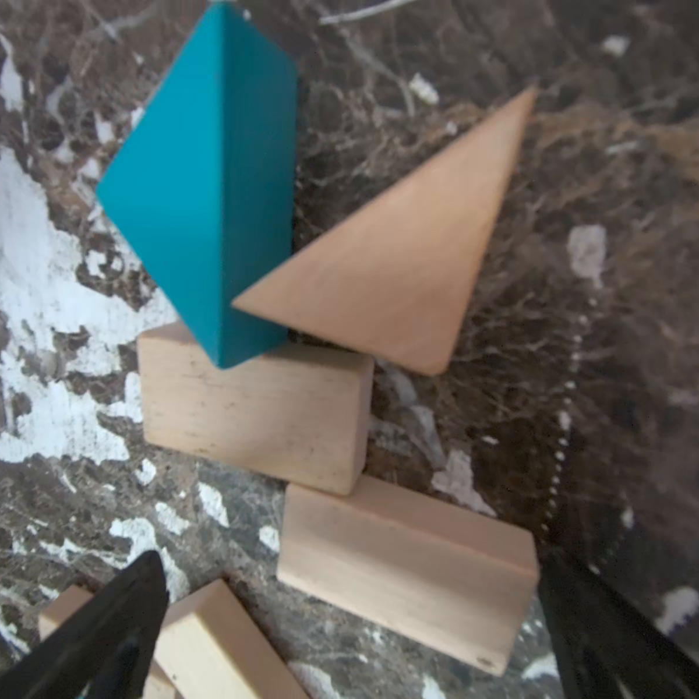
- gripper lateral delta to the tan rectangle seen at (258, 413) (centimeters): 2.4 to the left
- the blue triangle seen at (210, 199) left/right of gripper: left
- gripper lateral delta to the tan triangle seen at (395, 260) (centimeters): 0.6 to the right
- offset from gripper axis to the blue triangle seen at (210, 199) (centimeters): 2.7 to the left; 7.9 up
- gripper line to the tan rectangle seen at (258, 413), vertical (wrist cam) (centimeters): 3.2 up
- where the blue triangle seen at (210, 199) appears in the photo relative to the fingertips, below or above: above
